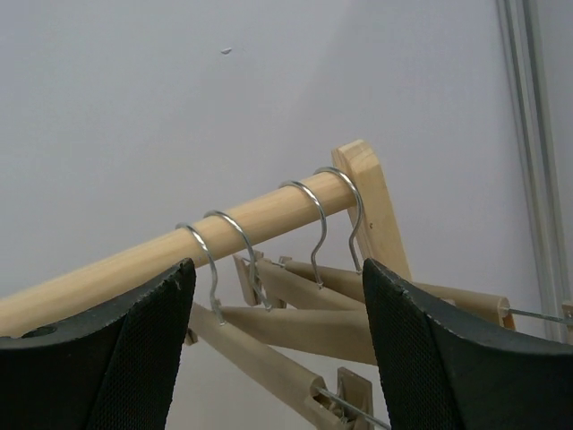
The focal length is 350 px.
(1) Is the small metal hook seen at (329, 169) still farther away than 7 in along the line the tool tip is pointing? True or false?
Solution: False
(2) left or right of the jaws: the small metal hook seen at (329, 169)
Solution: right
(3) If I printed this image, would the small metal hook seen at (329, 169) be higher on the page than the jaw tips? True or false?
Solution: True
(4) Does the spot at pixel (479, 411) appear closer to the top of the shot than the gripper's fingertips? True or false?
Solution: False
